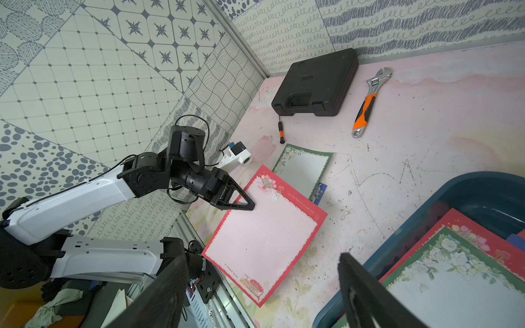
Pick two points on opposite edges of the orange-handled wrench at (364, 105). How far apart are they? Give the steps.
Real size ~ 19.0 cm
Endpoints: (351, 133), (384, 67)
Size in the image = sqrt((384 - 351)**2 + (133 - 67)**2) = 74 px
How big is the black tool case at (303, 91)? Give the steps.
Real size ~ 24.8 cm
Endpoints: (273, 100), (352, 79)
Size in the image = sqrt((352 - 273)**2 + (100 - 79)**2) = 82 px
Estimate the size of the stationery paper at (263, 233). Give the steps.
Real size ~ 22.0 cm
Endpoints: (229, 278), (297, 190)
Size in the image = sqrt((297 - 229)**2 + (278 - 190)**2) = 111 px
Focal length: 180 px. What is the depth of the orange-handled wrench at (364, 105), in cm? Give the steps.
Depth = focal length * real size / size in the image = 180 * 19.0 / 74 = 46.2 cm
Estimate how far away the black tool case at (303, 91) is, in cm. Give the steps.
Depth = focal length * real size / size in the image = 180 * 24.8 / 82 = 54.4 cm
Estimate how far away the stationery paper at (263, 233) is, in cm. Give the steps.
Depth = focal length * real size / size in the image = 180 * 22.0 / 111 = 35.7 cm
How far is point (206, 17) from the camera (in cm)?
72.6
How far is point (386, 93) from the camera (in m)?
0.458
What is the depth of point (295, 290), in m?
0.383
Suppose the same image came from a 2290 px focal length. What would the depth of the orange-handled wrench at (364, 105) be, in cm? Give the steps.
Depth = focal length * real size / size in the image = 2290 * 19.0 / 74 = 588.0 cm
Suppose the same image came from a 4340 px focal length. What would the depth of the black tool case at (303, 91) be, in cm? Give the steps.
Depth = focal length * real size / size in the image = 4340 * 24.8 / 82 = 1312.6 cm
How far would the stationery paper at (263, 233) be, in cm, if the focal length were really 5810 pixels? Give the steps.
Depth = focal length * real size / size in the image = 5810 * 22.0 / 111 = 1151.5 cm
